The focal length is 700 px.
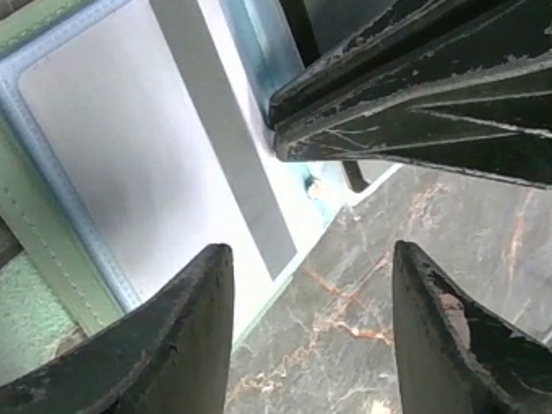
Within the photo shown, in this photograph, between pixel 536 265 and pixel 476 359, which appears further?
pixel 536 265

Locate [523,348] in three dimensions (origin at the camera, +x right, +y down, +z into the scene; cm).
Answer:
(3.2, 1.8, 8.9)

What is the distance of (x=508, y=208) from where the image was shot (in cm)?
34.6

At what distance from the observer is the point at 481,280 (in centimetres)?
33.0

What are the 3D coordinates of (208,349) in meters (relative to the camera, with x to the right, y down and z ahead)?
(-0.010, 0.022, 0.111)

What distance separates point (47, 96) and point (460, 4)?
89mm

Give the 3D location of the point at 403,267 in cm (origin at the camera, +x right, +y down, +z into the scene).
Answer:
(2.3, 1.1, 12.8)

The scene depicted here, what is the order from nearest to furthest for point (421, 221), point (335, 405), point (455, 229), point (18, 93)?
1. point (18, 93)
2. point (335, 405)
3. point (421, 221)
4. point (455, 229)

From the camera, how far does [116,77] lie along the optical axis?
0.472ft

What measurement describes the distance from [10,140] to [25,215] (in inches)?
0.63

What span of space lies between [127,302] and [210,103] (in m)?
0.049

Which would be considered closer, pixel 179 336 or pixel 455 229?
pixel 179 336

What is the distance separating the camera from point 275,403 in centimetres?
21.9

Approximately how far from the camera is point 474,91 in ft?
0.520

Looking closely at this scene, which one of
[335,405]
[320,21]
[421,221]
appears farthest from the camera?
[421,221]

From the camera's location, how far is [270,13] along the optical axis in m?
0.175

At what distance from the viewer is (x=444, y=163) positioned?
180mm

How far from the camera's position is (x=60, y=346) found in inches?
6.05

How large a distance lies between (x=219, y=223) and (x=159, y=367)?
0.091 m

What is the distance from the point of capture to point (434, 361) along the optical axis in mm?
92

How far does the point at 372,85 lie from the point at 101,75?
0.060 metres

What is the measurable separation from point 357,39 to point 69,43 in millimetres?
66

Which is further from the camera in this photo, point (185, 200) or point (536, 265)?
point (536, 265)
